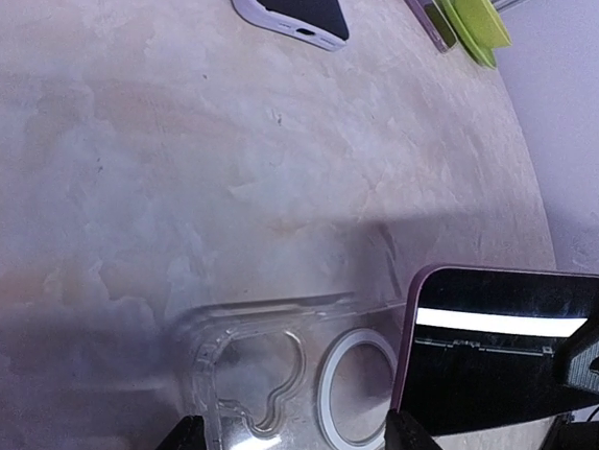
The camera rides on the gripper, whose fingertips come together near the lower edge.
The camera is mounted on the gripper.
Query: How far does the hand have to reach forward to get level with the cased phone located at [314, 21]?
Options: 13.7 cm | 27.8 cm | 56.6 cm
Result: 13.7 cm
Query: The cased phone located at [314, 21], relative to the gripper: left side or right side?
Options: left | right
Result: right
